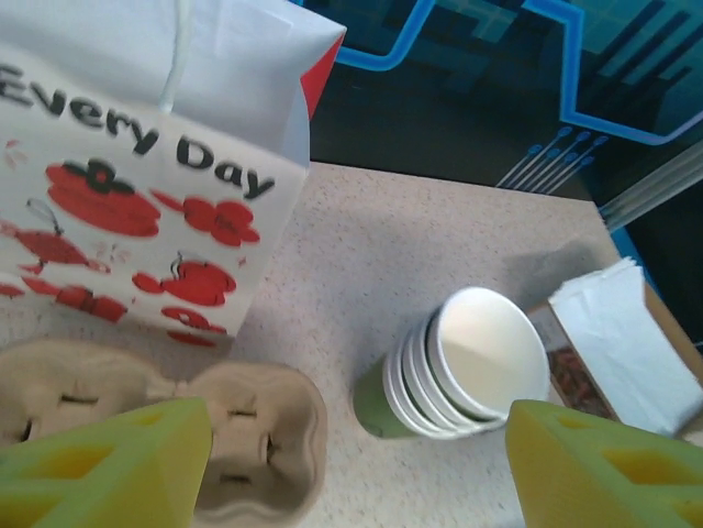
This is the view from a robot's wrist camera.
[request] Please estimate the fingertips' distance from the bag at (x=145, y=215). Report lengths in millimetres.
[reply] 175 mm
